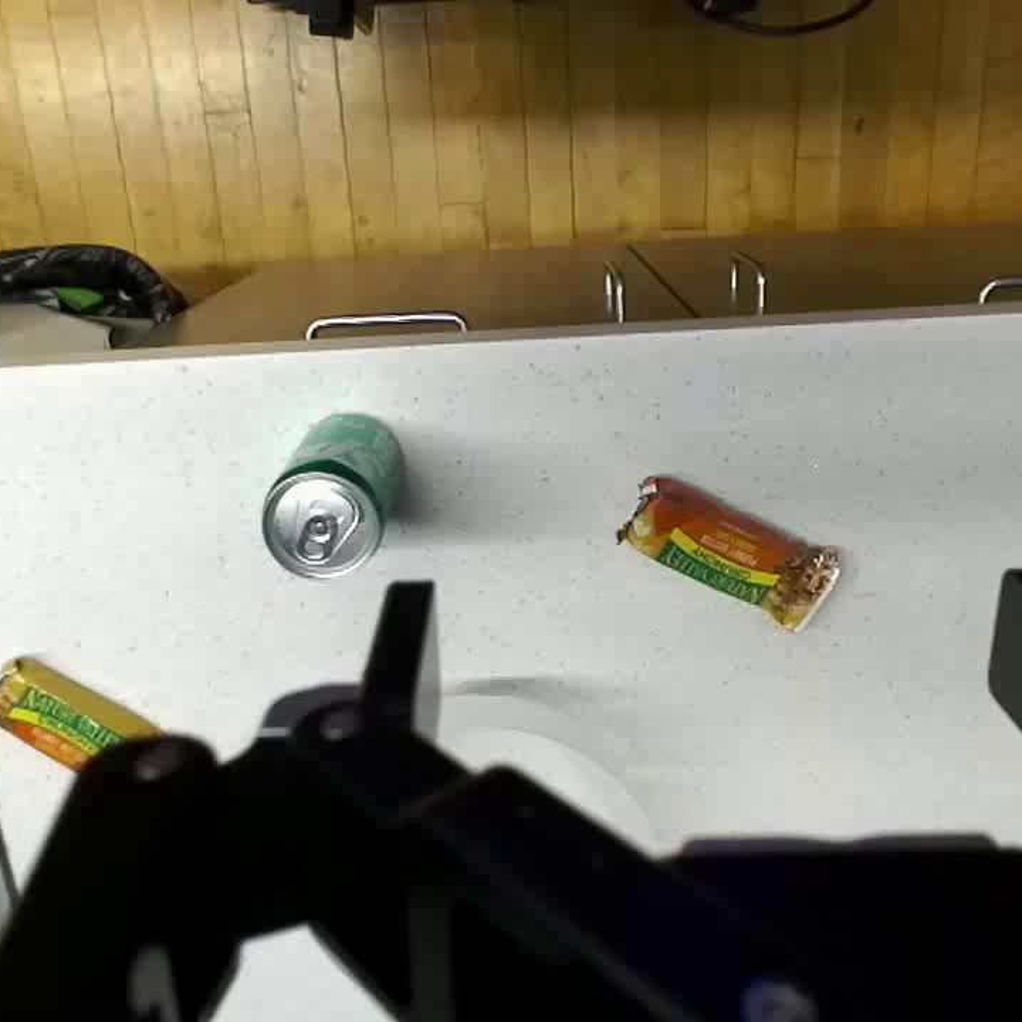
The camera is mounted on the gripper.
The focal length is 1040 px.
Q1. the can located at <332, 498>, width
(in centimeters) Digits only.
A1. 5.3

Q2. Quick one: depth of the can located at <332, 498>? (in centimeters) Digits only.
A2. 47.9

